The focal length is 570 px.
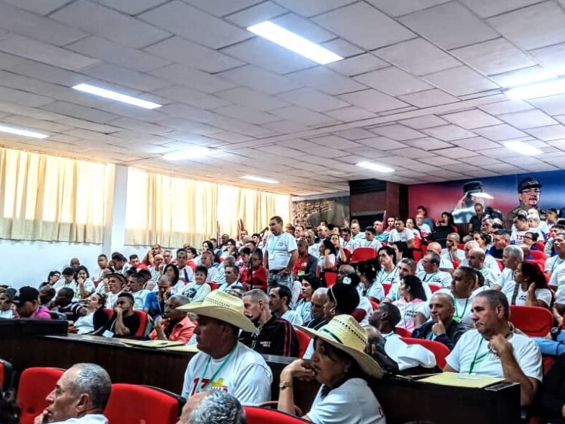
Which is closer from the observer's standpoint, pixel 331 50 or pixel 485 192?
pixel 331 50

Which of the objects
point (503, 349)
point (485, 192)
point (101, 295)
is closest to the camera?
point (503, 349)

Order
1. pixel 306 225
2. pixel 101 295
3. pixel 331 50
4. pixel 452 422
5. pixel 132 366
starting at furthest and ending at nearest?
pixel 306 225, pixel 101 295, pixel 331 50, pixel 132 366, pixel 452 422

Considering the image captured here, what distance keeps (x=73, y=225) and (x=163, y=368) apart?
9.52 m

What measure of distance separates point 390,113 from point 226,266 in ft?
10.2

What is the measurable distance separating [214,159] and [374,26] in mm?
6820

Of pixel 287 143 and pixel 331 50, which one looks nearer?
pixel 331 50

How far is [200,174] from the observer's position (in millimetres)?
13509

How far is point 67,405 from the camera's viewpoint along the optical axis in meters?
2.12

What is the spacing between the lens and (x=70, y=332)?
4.95 metres

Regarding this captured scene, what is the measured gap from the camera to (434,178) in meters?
13.3

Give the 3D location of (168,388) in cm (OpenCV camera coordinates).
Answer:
(-63, 98, 327)

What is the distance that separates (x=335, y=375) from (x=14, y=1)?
4283mm

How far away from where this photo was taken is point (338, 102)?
7.52 meters

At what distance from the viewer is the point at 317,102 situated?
748cm

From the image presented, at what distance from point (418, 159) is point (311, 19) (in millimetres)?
6824

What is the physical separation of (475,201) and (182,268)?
711cm

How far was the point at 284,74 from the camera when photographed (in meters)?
6.40

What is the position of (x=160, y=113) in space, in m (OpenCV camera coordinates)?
(-1.73, -1.40, 8.19)

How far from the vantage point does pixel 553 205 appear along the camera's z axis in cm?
1213

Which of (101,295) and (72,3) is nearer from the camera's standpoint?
(72,3)

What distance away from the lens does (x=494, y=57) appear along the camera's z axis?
18.9 ft

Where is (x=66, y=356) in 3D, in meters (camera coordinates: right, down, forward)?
(-1.40, 0.93, 3.82)
